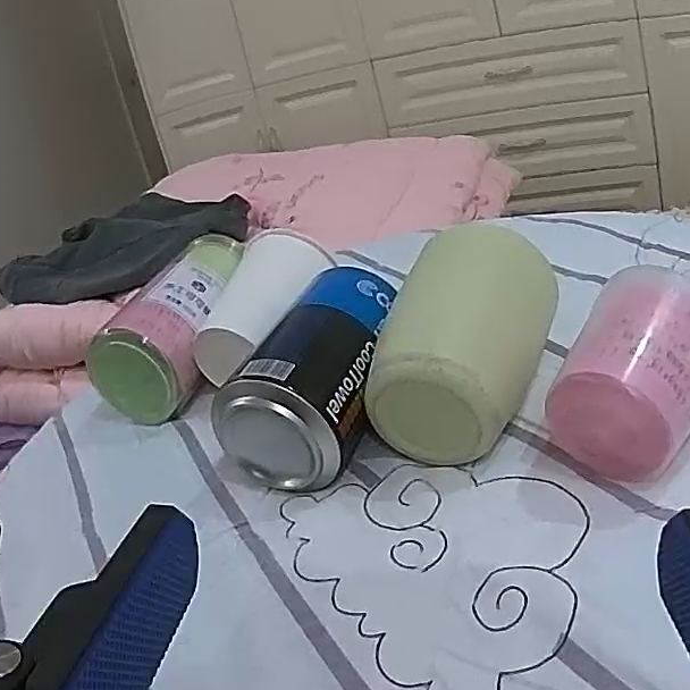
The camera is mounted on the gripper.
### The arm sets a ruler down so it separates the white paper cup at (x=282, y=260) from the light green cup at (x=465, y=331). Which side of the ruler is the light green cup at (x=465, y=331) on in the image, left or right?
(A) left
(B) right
(B)

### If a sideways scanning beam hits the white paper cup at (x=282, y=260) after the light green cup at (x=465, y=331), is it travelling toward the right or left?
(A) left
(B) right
(A)

